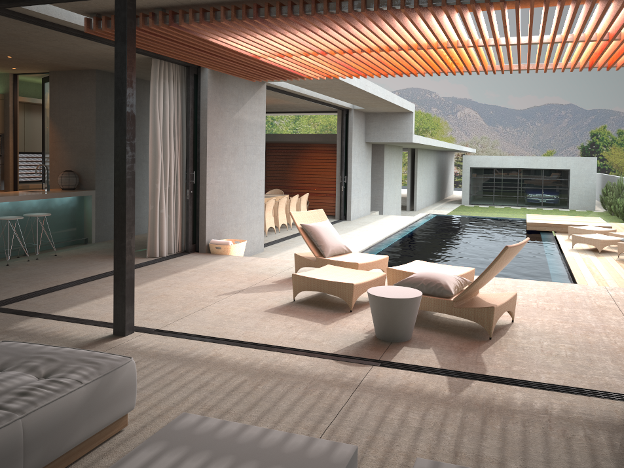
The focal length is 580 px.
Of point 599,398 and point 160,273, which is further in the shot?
point 160,273

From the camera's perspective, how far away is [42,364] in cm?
315

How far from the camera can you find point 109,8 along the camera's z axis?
547 centimetres

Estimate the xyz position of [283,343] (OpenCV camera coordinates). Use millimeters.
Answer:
(-239, 903, 4896)

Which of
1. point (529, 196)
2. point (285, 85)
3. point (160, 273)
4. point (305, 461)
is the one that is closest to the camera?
point (305, 461)

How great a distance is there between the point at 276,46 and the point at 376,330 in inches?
130

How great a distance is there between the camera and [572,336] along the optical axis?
17.2ft

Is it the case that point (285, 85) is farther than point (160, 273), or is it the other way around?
point (285, 85)

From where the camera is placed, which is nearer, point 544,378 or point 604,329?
point 544,378

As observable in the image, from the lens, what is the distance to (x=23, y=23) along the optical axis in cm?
618

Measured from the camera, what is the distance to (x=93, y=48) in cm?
765

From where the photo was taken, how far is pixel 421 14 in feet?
15.6

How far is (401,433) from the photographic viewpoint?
3342 millimetres

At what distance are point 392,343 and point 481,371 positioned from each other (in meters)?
0.82

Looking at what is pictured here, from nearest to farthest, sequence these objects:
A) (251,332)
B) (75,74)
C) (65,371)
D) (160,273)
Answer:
(65,371), (251,332), (160,273), (75,74)

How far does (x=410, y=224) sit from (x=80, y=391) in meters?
14.0

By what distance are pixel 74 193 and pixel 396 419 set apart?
24.6 ft

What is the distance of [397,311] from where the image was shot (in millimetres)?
4900

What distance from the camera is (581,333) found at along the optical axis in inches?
210

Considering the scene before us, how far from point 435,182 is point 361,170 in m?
16.2

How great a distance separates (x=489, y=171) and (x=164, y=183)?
2635 centimetres

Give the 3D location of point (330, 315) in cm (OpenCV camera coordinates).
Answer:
(18, 79, 577)

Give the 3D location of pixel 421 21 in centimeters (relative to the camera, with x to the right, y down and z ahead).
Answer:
(105, -203, 539)
